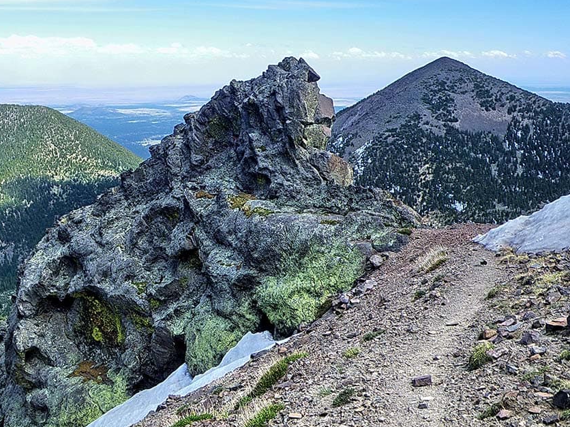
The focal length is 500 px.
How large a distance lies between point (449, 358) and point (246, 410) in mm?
5400

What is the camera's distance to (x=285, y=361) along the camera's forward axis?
54.1ft

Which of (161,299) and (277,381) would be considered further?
(161,299)

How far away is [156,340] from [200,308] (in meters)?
3.27

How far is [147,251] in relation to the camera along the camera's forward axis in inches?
1330

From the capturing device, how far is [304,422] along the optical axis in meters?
11.4

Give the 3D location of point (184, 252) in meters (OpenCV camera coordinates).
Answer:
(-6.53, 2.51, 32.15)

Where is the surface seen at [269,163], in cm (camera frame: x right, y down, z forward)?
(-113, -353, 3550)

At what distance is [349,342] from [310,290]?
888 centimetres

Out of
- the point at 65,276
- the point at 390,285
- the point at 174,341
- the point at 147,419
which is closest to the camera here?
the point at 147,419

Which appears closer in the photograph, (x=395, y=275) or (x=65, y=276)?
(x=395, y=275)

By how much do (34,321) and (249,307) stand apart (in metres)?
16.5

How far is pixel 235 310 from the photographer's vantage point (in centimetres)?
2711

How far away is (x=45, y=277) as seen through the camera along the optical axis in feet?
110

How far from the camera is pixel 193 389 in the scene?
20.6 meters

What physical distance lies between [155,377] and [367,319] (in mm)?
15083

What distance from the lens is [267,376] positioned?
613 inches

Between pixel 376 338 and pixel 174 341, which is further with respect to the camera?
pixel 174 341

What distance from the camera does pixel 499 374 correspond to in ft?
37.2

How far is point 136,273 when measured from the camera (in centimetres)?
3216

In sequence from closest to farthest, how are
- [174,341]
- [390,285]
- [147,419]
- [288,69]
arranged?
[147,419], [390,285], [174,341], [288,69]

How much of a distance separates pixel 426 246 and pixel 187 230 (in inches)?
574

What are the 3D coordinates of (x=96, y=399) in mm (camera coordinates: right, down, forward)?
(-10922, 10785, 28172)
